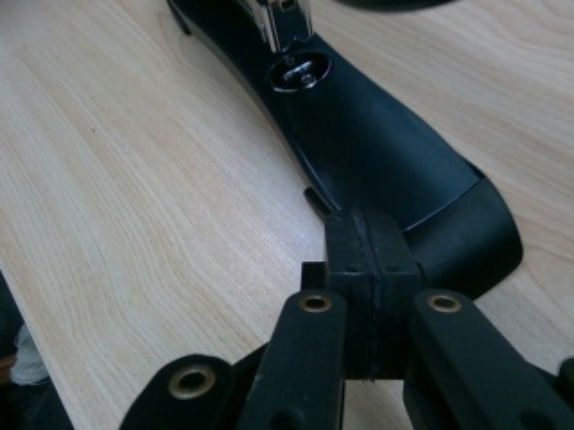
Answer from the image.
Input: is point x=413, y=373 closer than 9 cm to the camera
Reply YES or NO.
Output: YES
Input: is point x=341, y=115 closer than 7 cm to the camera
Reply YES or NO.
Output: NO
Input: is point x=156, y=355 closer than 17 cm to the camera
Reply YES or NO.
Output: YES
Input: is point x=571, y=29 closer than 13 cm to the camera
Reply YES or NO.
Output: NO
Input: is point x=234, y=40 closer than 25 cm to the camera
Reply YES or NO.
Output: YES
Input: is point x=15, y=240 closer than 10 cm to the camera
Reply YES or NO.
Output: NO
